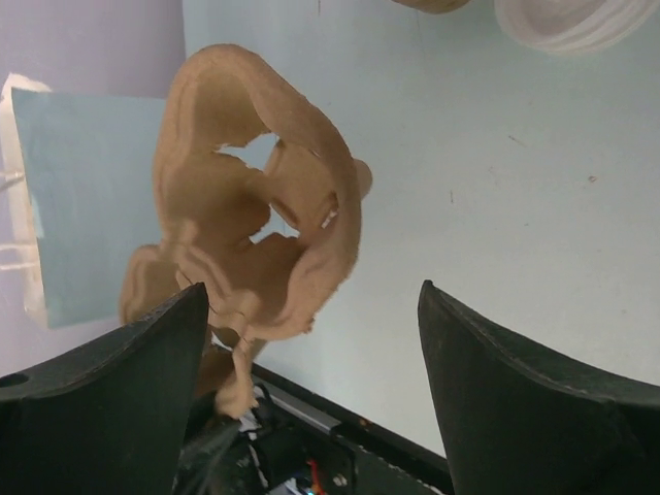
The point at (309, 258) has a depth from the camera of 16.7 centimeters.
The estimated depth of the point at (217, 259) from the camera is 20.5 centimeters.
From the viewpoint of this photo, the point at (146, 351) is 9.5 centimeters away.
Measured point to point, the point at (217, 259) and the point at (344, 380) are 33.4 centimeters apart.
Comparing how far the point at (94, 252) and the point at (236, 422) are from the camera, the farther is the point at (94, 252).
